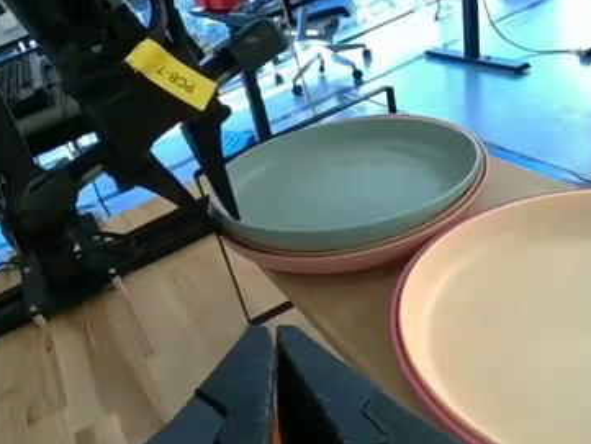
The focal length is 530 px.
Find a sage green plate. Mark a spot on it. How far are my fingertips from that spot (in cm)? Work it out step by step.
Where the fingertips would meet: pixel (275, 345), depth: about 10.9 cm
Sage green plate: pixel (346, 182), depth: about 39.6 cm
Ahead = object depth - fingertip depth = 39.6 - 10.9 = 28.7 cm
Right of the fingertips: about 8.1 cm
Down from the fingertips: about -7.2 cm
Straight-line distance = sqrt(ahead^2 + right^2 + down^2) = sqrt(28.7^2 + 8.1^2 + (-7.2)^2) = 30.7 cm
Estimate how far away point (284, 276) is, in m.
0.359
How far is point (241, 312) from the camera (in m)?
0.573
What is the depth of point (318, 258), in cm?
31.4
